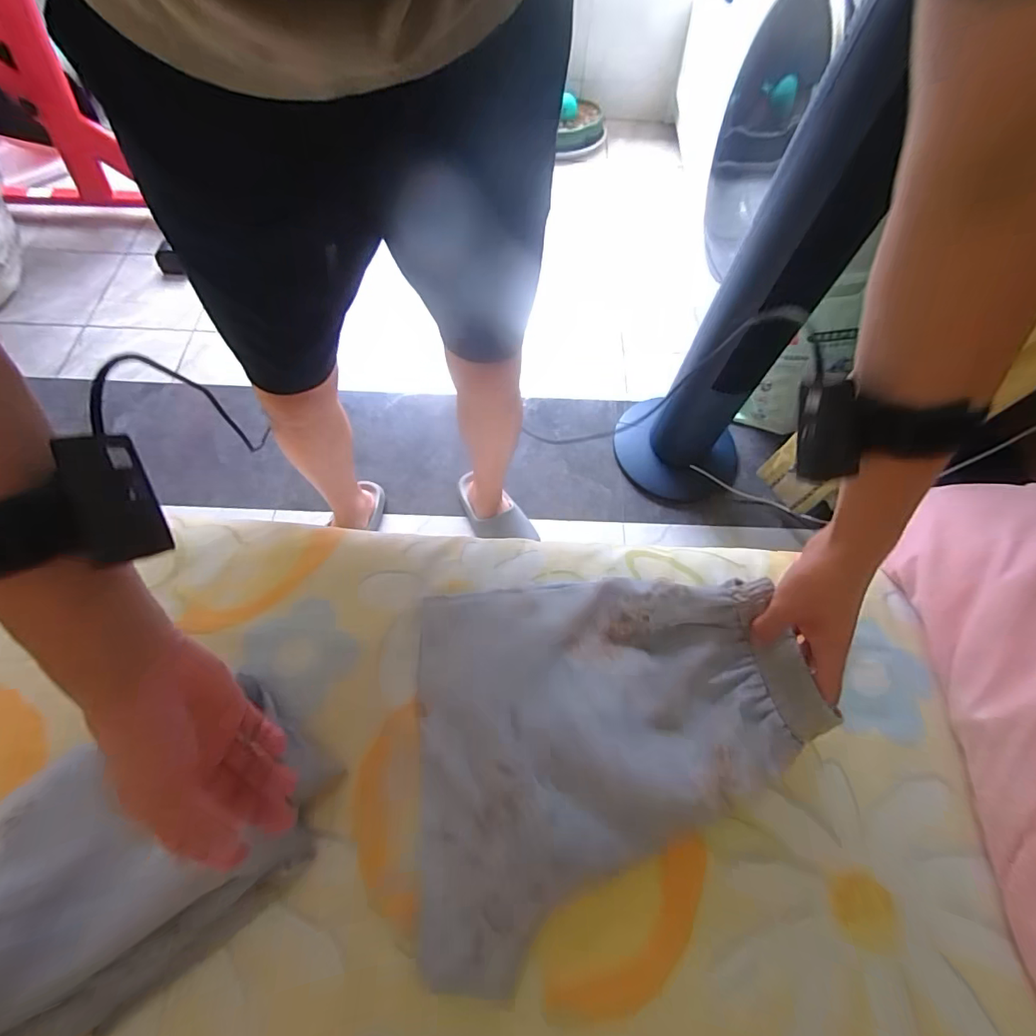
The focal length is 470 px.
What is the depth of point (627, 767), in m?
0.393
